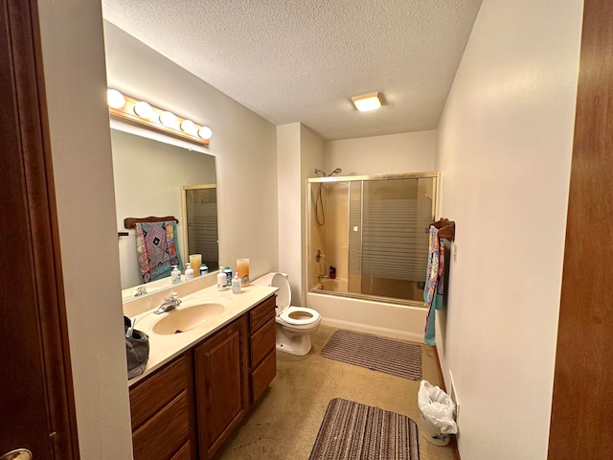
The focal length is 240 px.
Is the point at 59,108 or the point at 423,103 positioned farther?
the point at 423,103

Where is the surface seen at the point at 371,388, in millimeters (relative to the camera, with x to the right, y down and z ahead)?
(542, 1329, 2014)

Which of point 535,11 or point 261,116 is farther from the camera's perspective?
point 261,116

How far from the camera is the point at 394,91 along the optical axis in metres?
2.14

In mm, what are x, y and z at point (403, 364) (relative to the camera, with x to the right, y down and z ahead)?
(941, 1302, 2324)

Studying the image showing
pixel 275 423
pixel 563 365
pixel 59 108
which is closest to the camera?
pixel 563 365

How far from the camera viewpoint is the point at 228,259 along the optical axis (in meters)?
2.27

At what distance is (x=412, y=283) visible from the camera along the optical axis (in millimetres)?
2984

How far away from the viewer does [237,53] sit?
5.35 feet

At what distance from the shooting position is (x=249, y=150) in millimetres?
2535

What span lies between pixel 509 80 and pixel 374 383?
87.3 inches

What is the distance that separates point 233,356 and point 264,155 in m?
2.09

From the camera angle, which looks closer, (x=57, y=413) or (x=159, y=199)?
(x=57, y=413)

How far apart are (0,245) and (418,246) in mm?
3194

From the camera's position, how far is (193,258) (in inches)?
77.2

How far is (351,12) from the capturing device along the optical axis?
4.28ft

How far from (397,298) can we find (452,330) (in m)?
1.28

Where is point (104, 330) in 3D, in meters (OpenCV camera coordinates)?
(-0.60, 0.30, 0.71)

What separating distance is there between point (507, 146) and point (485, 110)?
0.37m

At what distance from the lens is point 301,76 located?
190 cm

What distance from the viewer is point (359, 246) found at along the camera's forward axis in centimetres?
328

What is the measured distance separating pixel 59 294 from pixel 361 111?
2697 mm

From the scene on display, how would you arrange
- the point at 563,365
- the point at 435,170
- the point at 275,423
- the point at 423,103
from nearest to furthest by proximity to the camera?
the point at 563,365
the point at 275,423
the point at 423,103
the point at 435,170
